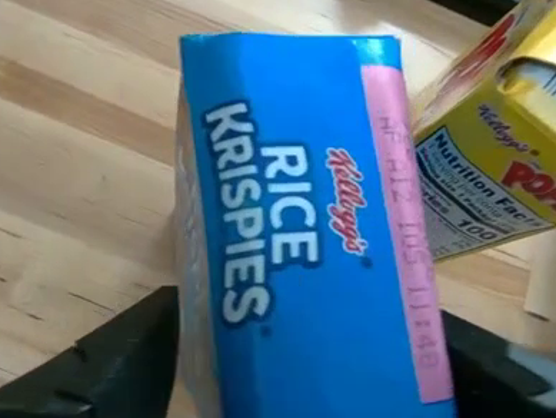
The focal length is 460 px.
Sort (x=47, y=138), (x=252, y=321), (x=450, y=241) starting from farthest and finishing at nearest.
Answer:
1. (x=47, y=138)
2. (x=450, y=241)
3. (x=252, y=321)

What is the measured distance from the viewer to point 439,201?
0.134 metres

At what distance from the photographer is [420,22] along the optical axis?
257 mm

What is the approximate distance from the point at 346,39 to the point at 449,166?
55 mm

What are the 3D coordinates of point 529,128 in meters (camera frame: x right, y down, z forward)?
(0.051, -0.016, 0.098)

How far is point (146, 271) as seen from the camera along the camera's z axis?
186mm

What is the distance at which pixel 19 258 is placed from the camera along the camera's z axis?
17.4 cm

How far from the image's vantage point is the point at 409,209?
0.248ft

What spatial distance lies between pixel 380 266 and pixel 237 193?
0.024 metres

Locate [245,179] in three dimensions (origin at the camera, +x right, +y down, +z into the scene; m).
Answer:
(-0.005, -0.004, 0.071)

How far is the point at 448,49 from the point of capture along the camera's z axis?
0.257 m

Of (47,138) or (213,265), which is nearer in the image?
(213,265)

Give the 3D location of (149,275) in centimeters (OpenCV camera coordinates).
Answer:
(-5.3, 2.7, 18.6)

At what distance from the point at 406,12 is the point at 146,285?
0.196 metres

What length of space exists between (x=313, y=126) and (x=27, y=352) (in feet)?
0.498

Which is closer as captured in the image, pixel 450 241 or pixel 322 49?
pixel 322 49

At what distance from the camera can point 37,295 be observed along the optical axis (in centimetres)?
17.2

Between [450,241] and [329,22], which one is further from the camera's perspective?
[329,22]

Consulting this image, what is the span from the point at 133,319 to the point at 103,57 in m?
0.161

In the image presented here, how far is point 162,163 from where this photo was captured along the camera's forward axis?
199 mm

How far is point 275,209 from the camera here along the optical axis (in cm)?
7.0

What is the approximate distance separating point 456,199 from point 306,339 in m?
0.080

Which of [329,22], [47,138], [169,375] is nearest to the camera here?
[169,375]
